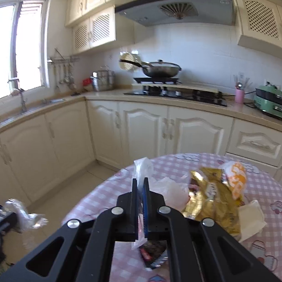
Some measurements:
From the camera's point of view, is the orange-and-white packet at (236, 177) or the gold wrapper at (212, 200) farther away?
(1) the orange-and-white packet (2) the gold wrapper
(1) the orange-and-white packet
Which is nearer to the camera, would you say: the point at (109, 164) or the point at (250, 82)?
(1) the point at (109, 164) (2) the point at (250, 82)
(2) the point at (250, 82)
Which is nearest the camera out of the point at (68, 83) and the point at (153, 64)?
(1) the point at (153, 64) (2) the point at (68, 83)
(1) the point at (153, 64)
Does the camera see the point at (186, 35) from a shorter distance than the point at (77, 52)?
(1) No (2) Yes
(2) Yes
Estimate the camera's range to the point at (123, 28).
(1) 1103 millimetres (2) 2152 millimetres (3) 4202 millimetres (4) 8205 millimetres
(1) 1103 millimetres
